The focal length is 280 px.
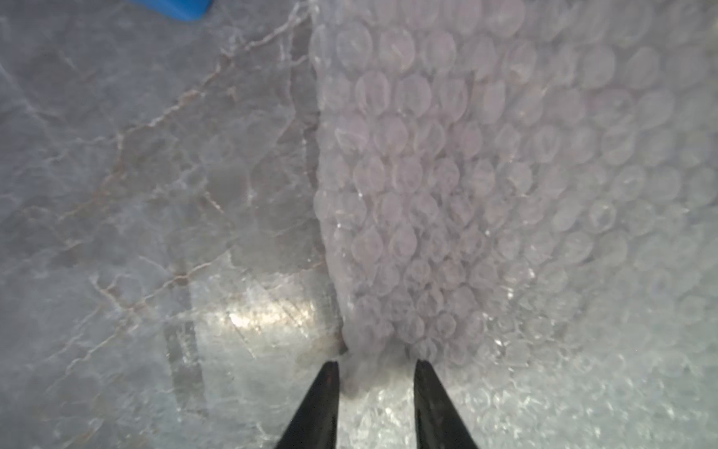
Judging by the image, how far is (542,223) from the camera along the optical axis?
8.6 cm

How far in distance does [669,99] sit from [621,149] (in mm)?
16

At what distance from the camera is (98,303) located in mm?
106

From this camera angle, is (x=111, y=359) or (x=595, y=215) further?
(x=111, y=359)

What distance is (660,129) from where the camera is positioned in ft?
0.24

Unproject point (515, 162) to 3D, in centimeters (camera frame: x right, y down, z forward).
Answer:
(4.7, -1.7, 8.1)

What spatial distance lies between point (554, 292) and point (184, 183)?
125 millimetres

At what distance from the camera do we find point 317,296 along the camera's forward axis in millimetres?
98

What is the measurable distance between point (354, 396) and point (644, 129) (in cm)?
12.1

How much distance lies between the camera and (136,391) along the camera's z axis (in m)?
0.12

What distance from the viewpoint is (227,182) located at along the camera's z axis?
9.0 cm

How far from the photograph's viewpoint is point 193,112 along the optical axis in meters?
0.09

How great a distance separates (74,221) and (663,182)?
0.18 meters

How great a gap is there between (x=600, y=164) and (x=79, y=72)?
154 mm

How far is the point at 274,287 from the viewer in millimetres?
99

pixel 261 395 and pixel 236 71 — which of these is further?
pixel 261 395

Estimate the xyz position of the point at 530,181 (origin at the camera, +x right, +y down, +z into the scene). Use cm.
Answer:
(5.2, -1.2, 8.2)

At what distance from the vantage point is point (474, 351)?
3.91 inches

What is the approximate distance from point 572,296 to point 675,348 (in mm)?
38

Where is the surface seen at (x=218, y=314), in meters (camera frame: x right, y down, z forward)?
(-0.050, 0.030, 0.104)

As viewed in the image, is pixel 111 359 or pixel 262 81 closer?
pixel 262 81
